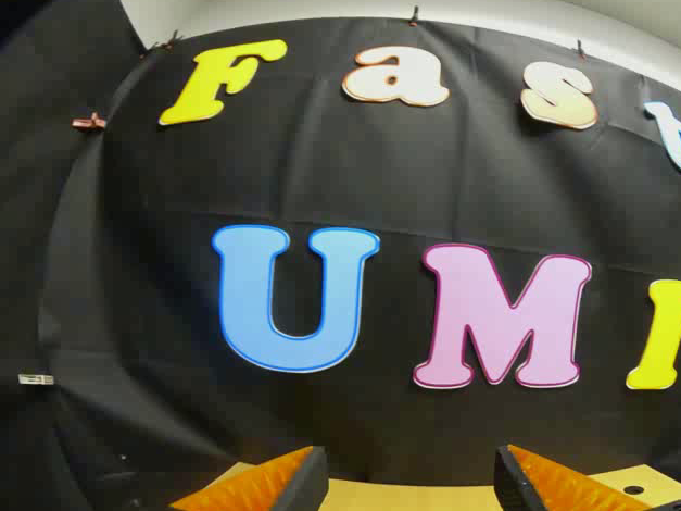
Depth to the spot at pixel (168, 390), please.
0.675 meters
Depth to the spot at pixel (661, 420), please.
0.478 meters
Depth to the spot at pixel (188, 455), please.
0.644 meters
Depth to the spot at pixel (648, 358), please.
0.517 meters
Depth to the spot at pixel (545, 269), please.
0.606 meters
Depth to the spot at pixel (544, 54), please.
0.694 meters
